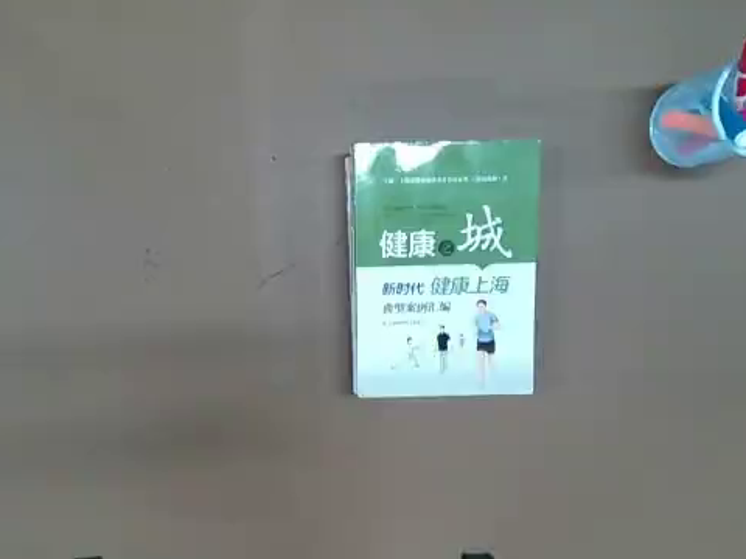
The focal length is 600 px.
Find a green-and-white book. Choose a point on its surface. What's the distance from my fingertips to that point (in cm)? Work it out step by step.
Where the fingertips would meet: pixel (289, 558), depth ≈ 15.6 cm
Green-and-white book: pixel (445, 269), depth ≈ 57.1 cm
Forward = object depth - fingertip depth = 57.1 - 15.6 = 41.5 cm
Right of the fingertips ≈ 12.5 cm
Down from the fingertips ≈ -12.9 cm
Total distance = √(forward² + right² + down²) = √(41.5² + 12.5² + (-12.9)²) = 45.2 cm
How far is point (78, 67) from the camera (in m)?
0.57
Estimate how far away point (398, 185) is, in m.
0.56
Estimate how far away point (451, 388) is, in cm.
59.1
